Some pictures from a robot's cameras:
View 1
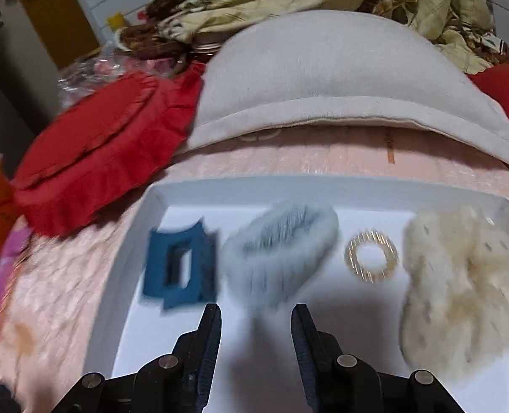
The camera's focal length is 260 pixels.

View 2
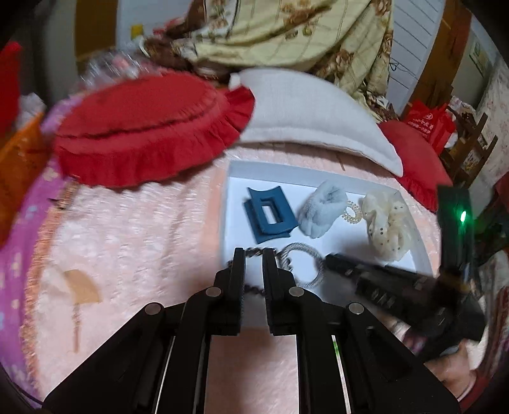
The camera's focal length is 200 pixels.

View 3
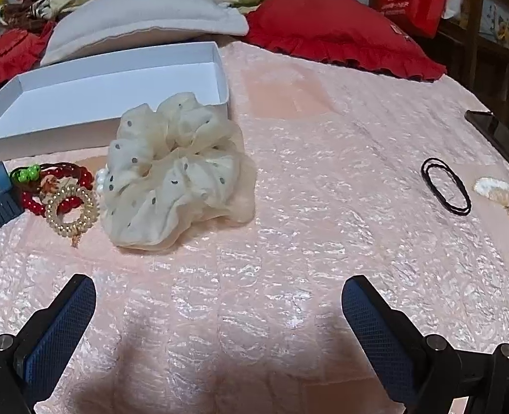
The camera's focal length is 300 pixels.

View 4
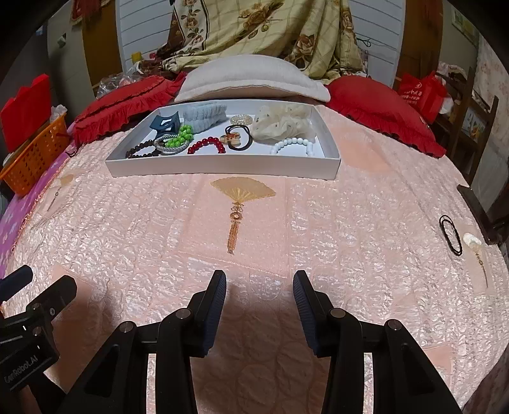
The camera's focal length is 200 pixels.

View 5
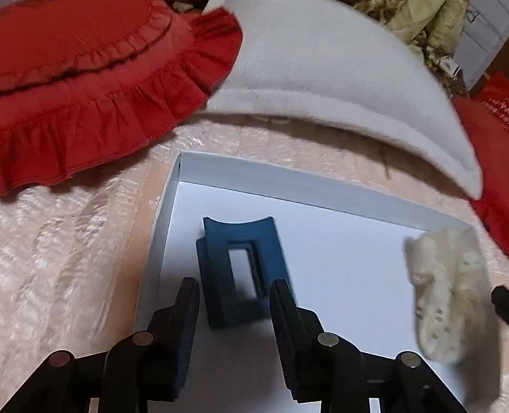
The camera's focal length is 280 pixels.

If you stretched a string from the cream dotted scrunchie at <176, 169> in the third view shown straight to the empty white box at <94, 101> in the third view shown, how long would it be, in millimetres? 234 mm
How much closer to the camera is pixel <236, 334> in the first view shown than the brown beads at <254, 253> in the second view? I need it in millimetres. 56 mm
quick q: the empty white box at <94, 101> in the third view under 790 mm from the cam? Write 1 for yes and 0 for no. 1
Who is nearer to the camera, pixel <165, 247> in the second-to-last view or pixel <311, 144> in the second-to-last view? pixel <165, 247> in the second-to-last view
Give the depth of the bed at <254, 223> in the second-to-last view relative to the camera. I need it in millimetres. 192 mm
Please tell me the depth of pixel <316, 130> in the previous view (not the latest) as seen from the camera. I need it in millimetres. 310 mm
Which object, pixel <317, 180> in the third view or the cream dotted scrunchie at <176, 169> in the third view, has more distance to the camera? pixel <317, 180> in the third view
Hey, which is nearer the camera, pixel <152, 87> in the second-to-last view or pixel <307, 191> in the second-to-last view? pixel <307, 191> in the second-to-last view
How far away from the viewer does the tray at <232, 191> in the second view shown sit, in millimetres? 272 mm
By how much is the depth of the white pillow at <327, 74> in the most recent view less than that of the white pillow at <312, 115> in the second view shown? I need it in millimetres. 75 mm
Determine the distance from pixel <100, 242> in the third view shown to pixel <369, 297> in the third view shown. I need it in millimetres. 168 mm
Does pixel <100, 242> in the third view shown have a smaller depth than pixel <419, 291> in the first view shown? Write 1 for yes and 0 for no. 0
